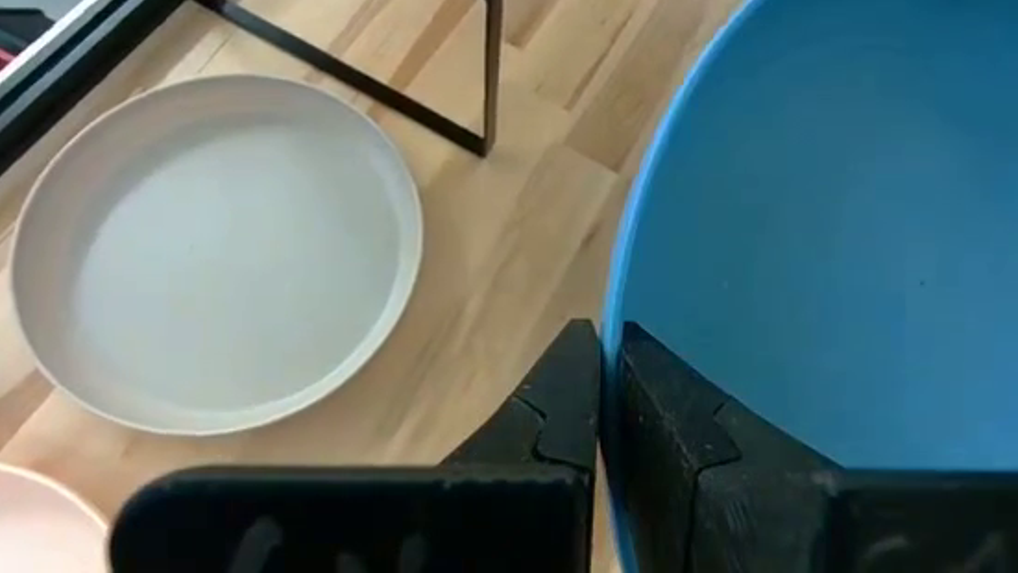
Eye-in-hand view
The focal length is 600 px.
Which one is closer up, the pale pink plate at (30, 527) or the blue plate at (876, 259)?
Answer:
The blue plate is the nearer one.
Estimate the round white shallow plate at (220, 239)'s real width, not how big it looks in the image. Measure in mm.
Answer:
The round white shallow plate at (220, 239): about 185 millimetres.
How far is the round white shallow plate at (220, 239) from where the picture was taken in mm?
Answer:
The round white shallow plate at (220, 239) sits about 308 millimetres away.
